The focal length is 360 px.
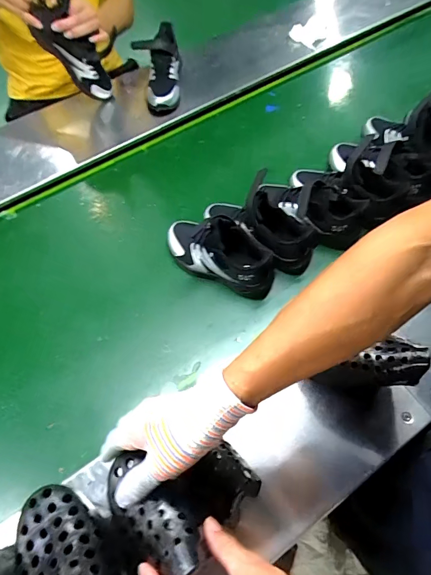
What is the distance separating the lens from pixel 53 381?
0.60 m

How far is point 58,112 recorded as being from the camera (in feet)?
3.21

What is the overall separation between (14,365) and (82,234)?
291mm

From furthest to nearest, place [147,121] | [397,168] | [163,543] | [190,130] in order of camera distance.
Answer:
[147,121] → [190,130] → [397,168] → [163,543]

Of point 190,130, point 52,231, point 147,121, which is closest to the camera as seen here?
point 52,231

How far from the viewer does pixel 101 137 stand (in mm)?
932

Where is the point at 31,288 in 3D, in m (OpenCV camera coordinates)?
(-0.358, 0.001, 0.704)

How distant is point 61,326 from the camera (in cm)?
65.5

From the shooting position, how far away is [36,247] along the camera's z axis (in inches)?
29.29

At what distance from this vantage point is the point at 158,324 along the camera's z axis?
65.2 cm

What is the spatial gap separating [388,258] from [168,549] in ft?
1.03

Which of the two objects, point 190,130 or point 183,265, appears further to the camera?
point 190,130

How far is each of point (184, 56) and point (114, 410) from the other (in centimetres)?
92.8

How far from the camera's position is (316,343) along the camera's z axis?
1.009 ft

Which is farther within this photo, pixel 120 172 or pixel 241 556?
pixel 120 172

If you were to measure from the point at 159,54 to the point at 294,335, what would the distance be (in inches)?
31.76

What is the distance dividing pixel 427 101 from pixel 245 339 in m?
0.57

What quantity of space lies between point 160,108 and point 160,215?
27.6 centimetres

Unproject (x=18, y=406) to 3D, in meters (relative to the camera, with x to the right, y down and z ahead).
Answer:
(-0.320, 0.193, 0.587)

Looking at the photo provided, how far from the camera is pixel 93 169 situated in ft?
2.81

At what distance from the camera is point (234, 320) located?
651 mm

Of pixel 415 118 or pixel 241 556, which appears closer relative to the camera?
pixel 241 556

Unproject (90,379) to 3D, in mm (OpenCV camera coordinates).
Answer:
(-209, 154, 607)
